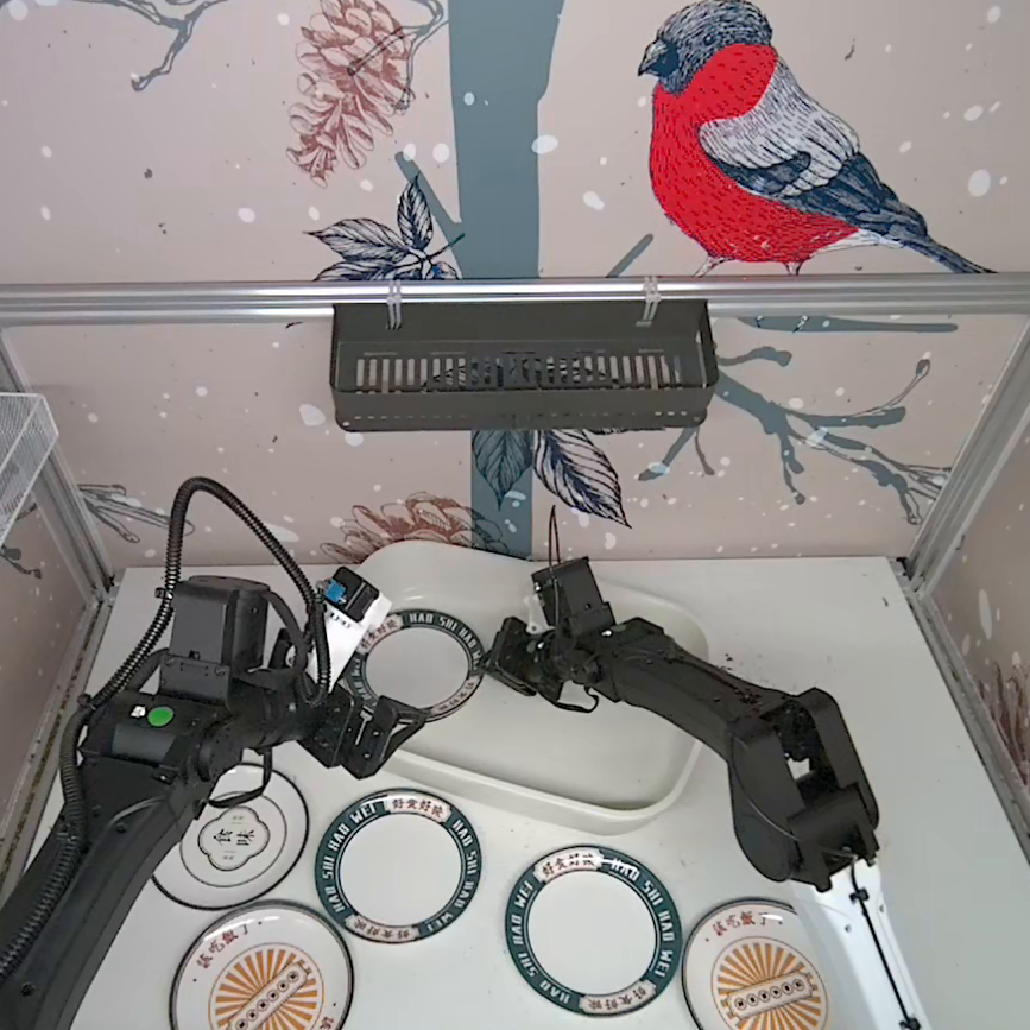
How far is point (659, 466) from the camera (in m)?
1.157
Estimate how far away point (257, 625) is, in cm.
60.9
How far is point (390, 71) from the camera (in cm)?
81.4
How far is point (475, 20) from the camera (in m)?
0.786
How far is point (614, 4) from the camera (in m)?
0.777
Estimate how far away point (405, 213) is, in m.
0.912
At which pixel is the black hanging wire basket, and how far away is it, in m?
(443, 365), 1.080 m
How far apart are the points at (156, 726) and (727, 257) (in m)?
0.788
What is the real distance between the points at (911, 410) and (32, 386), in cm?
108.1
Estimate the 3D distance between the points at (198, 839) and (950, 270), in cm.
104.0
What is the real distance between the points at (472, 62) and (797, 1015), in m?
0.963
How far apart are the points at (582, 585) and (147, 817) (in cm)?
51.7
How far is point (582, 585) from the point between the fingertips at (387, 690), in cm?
24.3
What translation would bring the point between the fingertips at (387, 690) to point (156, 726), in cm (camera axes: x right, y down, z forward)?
-12.3, 1.0, -23.5
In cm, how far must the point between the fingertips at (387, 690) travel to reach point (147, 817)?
30.2
